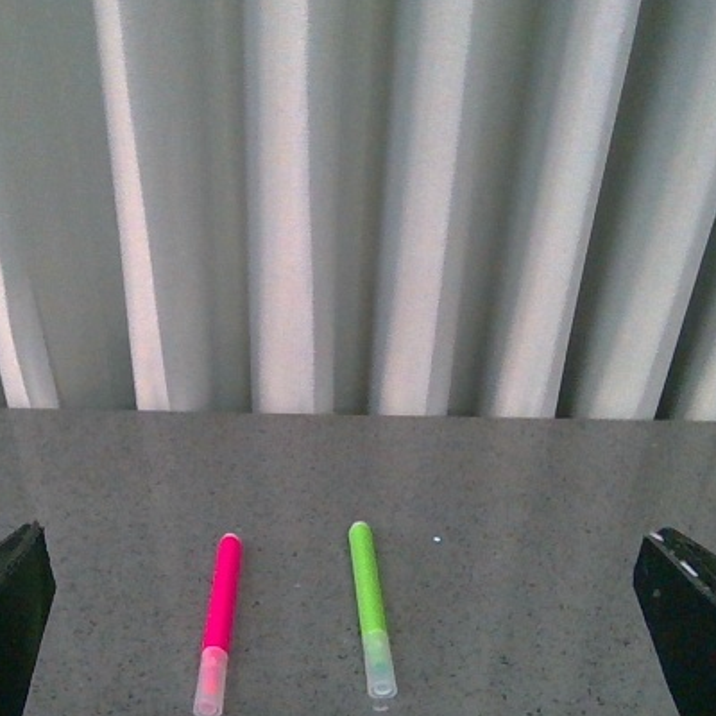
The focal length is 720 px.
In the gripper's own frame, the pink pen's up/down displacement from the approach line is 26.2 cm down.
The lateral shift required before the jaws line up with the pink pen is 3.8 cm to the left.
